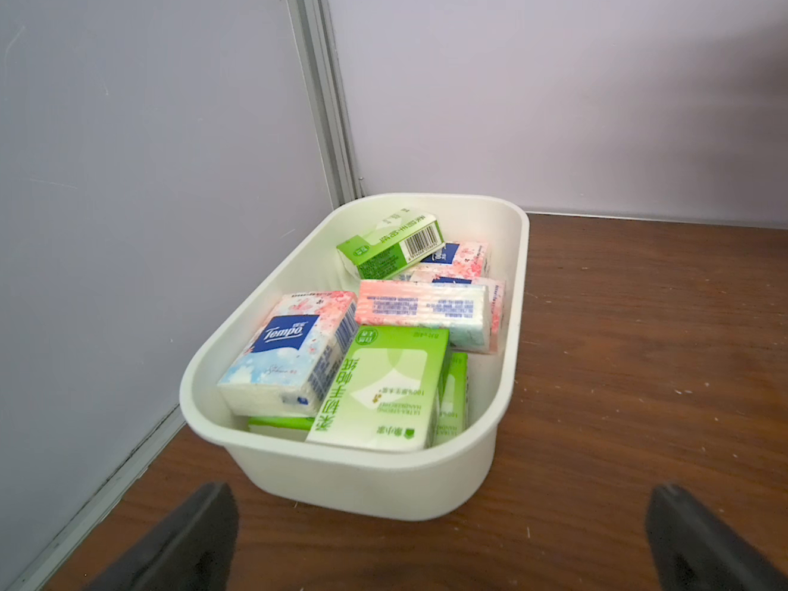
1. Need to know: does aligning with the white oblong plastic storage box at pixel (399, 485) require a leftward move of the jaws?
Yes.
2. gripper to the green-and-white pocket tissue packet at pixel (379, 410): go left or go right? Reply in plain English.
The lateral correction needed for the green-and-white pocket tissue packet at pixel (379, 410) is to the left.
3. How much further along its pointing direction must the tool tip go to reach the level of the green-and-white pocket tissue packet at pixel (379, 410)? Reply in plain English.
The fingertips would draw even with the green-and-white pocket tissue packet at pixel (379, 410) after a forward move of 0.075m.
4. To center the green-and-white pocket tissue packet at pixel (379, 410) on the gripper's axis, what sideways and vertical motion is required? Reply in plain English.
The sideways and vertical offset from the gripper's axis to the green-and-white pocket tissue packet at pixel (379, 410) is 0.032m to the left and 0.052m down.
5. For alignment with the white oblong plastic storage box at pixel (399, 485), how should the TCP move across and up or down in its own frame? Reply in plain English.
To line the gripper up with the white oblong plastic storage box at pixel (399, 485) in its own frame, it should move 0.022m to the left and 0.073m down.
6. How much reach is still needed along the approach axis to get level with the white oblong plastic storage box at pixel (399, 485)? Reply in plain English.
In the pointing direction, the distance still to close between the jaws and the white oblong plastic storage box at pixel (399, 485) is 0.055m.
